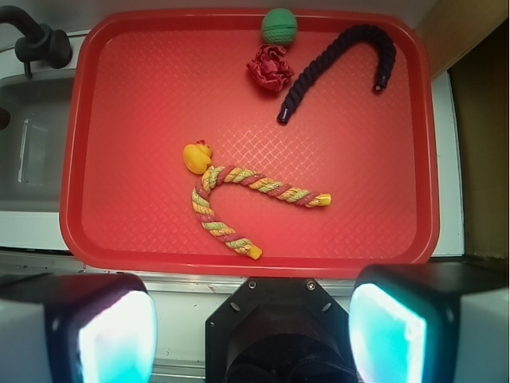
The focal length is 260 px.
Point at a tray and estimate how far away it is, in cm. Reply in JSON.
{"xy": [144, 120], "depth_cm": 30.7}
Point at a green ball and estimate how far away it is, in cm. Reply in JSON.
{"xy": [279, 26], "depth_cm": 29.1}
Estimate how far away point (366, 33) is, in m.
0.298
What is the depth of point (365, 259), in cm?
28.4
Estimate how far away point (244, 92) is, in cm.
30.8
